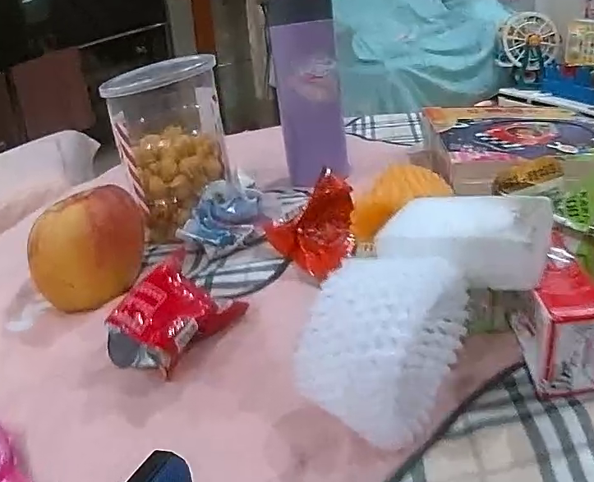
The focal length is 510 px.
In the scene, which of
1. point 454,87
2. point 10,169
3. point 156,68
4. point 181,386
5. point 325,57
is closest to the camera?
point 181,386

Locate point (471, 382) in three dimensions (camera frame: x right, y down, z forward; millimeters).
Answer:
(81, 66, 220)

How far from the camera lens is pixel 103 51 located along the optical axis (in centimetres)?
328.8

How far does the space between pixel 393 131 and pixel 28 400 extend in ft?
1.711

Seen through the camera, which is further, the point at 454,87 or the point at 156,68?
the point at 454,87

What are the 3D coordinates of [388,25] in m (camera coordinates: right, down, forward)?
(0.342, -0.913, 1.970)

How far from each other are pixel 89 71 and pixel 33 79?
0.420 metres

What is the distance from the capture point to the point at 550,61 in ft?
5.642

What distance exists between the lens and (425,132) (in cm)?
51.8

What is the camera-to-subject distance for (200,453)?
0.677 feet

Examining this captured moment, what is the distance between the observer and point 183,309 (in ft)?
0.838

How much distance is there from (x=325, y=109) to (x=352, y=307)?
310 mm

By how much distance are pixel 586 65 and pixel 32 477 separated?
1.902m

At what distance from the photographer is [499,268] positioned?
0.683 feet

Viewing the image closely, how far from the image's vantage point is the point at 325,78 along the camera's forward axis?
0.455 m

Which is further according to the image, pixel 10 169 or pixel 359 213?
pixel 10 169

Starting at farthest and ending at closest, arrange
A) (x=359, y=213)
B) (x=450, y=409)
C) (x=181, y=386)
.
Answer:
(x=359, y=213) → (x=181, y=386) → (x=450, y=409)

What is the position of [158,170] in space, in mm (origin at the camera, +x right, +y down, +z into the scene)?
(-115, -60, 409)

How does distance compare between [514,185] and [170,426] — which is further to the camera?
[514,185]

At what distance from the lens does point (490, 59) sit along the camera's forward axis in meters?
1.779

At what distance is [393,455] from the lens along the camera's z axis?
19.0cm

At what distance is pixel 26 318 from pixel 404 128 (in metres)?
0.492

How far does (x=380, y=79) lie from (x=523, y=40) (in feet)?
1.916
